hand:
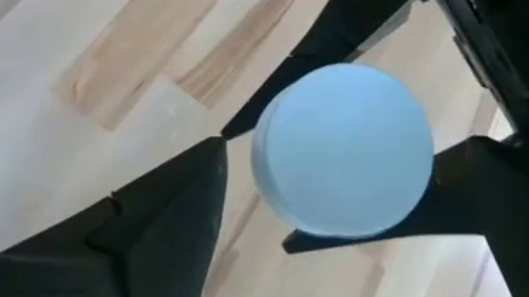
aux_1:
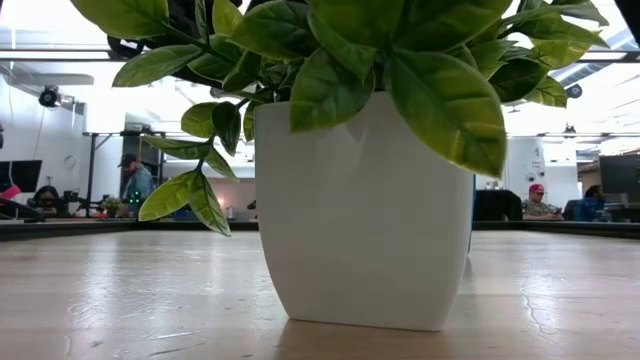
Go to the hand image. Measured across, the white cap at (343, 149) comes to 3.8 cm.
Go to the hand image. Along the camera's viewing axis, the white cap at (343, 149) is 9.6 cm out.
